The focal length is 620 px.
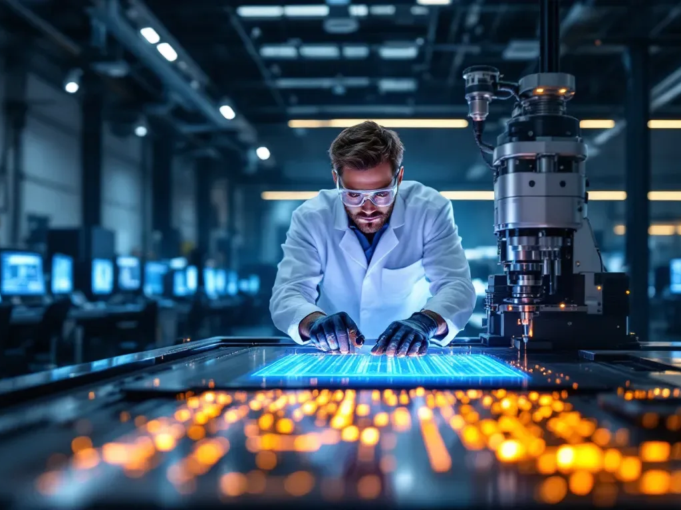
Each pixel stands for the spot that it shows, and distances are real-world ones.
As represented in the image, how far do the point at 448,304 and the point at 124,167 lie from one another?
9759 millimetres

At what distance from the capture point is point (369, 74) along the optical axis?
371 inches

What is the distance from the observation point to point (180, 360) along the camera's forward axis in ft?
4.61

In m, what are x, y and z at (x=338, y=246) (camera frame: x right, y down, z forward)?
(-0.01, -0.03, 2.11)

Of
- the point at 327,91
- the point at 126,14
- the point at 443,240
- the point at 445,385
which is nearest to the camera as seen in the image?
the point at 445,385

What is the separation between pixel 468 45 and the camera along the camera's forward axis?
779cm

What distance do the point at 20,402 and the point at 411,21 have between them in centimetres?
678

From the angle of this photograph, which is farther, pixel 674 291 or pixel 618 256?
pixel 618 256

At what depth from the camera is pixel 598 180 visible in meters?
12.3

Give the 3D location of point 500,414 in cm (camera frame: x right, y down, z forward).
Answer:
(21, 21, 81)

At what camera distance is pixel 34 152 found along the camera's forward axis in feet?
25.9

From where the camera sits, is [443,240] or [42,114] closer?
[443,240]

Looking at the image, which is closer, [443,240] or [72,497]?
[72,497]

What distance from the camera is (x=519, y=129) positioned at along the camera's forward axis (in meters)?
1.45

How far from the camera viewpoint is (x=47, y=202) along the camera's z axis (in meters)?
8.22

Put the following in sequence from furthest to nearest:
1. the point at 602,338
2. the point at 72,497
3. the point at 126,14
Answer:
the point at 126,14, the point at 602,338, the point at 72,497

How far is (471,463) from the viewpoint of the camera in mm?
600

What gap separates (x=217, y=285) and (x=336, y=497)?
10.3m

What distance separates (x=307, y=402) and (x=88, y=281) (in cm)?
609

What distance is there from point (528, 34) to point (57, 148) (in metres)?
6.41

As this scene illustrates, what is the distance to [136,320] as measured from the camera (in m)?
6.87

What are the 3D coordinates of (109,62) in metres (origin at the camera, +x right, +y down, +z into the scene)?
(-2.35, -1.96, 6.40)

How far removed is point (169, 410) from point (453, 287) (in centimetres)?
122
